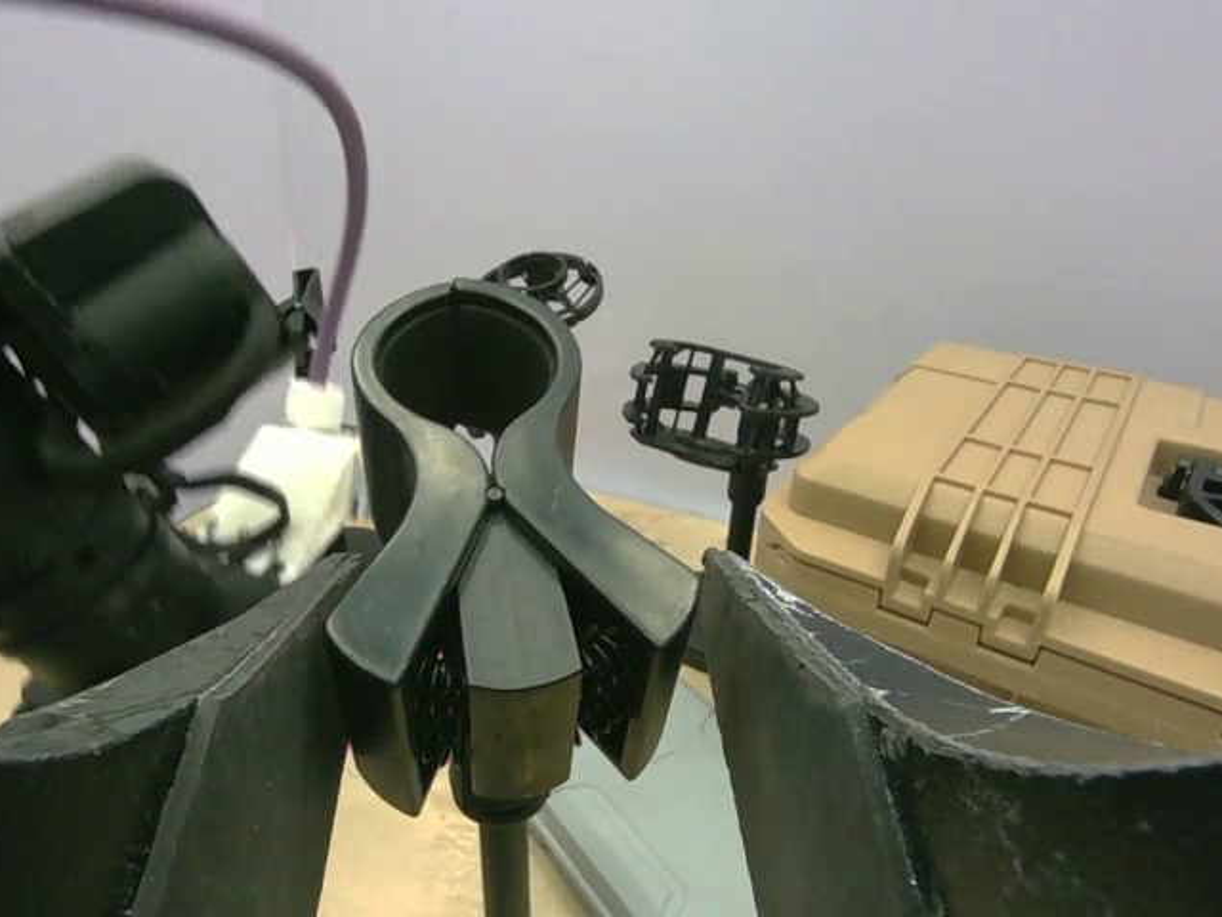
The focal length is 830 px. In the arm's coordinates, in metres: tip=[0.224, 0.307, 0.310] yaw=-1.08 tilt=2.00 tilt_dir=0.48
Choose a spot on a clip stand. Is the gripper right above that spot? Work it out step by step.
Clip stand: pixel (697, 381)
Spot straight below the gripper: (526, 616)
Error right in the image ≈ 0.099 m
Error up in the image ≈ 0.359 m
Image right, in the arm's axes = (cos(yaw), sin(yaw)) = (cos(-1.08), sin(-1.08)) = (0.471, -0.882)
Image up, in the arm's axes = (-sin(yaw), cos(yaw)) = (0.882, 0.471)
Move = error right × image right + error up × image up = 0.099 × (0.471, -0.882) + 0.359 × (0.882, 0.471) = (0.363, 0.082) m
Target = tip + move = (0.224, 0.307) + (0.363, 0.082) = (0.587, 0.389) m
Length of the move = √(0.363² + 0.082²) = 0.372 m
Lined up (within 0.02 m)? 0.372 ≥ 0.02, so no
